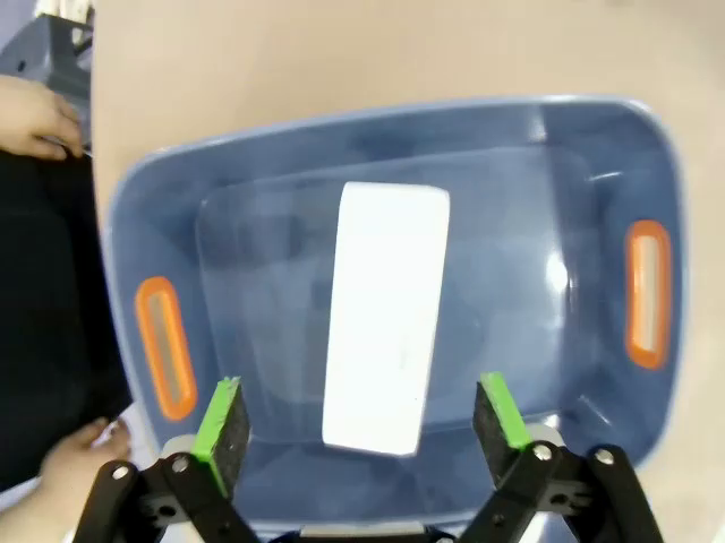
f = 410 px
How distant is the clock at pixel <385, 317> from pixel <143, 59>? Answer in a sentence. Measured point to point, pixel <143, 59> and the clock at pixel <385, 317> are 261 mm apart.
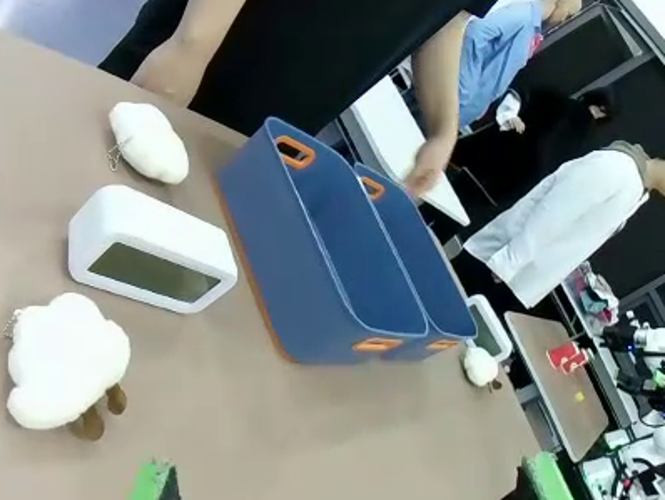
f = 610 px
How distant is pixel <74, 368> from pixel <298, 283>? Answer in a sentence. Measured point to point, pixel <298, 283> and pixel <74, 368> are 286 mm apart.
